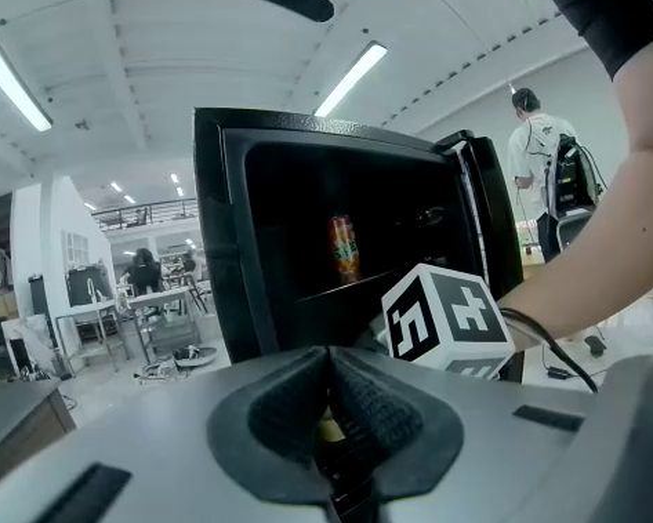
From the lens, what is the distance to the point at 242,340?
0.15 metres

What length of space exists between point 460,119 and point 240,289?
3.73 meters

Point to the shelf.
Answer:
(347, 287)

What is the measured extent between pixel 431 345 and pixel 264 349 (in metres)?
0.12

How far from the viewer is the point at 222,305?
0.477 ft

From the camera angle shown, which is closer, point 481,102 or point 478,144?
point 478,144

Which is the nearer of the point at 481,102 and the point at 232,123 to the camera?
the point at 232,123

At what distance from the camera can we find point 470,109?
221.3 cm

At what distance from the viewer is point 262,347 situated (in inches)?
6.23

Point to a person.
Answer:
(541, 163)

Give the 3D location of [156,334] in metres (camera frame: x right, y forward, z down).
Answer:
(-2.936, 2.956, 1.323)

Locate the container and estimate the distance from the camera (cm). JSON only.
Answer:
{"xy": [344, 246], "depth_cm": 44.0}

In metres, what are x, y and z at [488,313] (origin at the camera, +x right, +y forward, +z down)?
(0.119, 0.130, 0.041)

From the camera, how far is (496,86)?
171.9 centimetres

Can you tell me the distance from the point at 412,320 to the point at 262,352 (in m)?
0.12

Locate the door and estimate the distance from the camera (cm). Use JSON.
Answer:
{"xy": [483, 214], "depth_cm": 33.1}

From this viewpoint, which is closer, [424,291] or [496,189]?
[424,291]

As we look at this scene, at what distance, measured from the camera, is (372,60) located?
154.2cm

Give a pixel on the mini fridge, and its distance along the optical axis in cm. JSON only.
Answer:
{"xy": [213, 240], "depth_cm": 14.4}

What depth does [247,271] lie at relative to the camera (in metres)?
0.15

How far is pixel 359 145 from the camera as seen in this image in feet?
0.73

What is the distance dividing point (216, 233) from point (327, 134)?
155 mm
